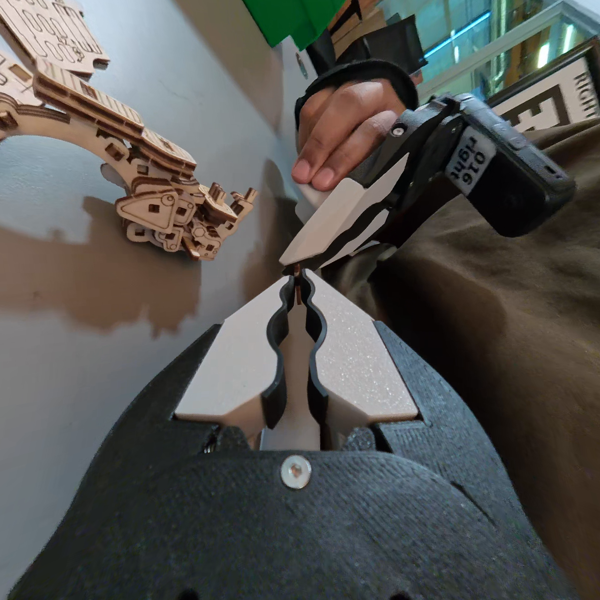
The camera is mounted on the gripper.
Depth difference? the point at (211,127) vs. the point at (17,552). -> By about 10.4 cm.
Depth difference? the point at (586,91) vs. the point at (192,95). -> By about 36.9 cm.
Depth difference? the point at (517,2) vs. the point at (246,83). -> By about 295.3 cm.
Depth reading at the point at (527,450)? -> Its depth is about 14.1 cm.
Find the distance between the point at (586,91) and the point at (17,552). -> roughly 95.8 cm
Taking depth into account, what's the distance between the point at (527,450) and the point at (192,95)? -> Close to 28.9 cm.
